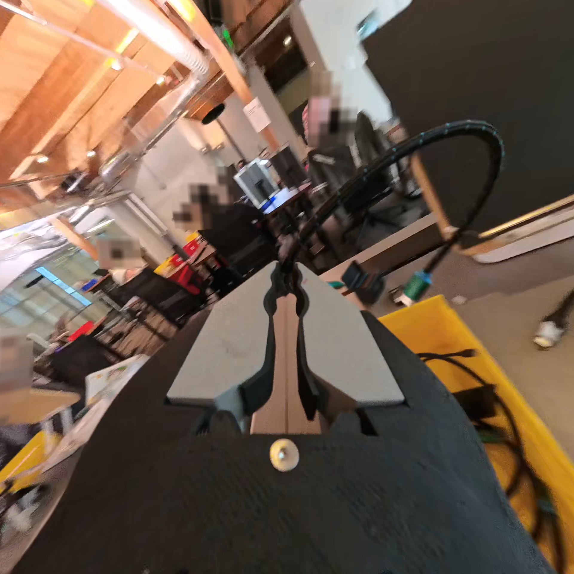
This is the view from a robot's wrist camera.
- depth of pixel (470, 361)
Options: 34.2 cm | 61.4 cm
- 34.2 cm
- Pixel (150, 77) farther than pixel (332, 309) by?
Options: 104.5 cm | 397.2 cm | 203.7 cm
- 397.2 cm
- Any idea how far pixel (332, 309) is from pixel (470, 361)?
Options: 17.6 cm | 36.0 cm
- 36.0 cm
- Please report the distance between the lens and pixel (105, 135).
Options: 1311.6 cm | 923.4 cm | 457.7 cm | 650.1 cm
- 457.7 cm
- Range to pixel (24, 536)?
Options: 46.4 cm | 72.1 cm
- 72.1 cm
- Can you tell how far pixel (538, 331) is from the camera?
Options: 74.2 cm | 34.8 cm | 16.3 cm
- 34.8 cm
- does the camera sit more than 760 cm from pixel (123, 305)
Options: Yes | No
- No
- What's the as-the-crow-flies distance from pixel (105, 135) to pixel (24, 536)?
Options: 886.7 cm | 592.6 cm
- 592.6 cm
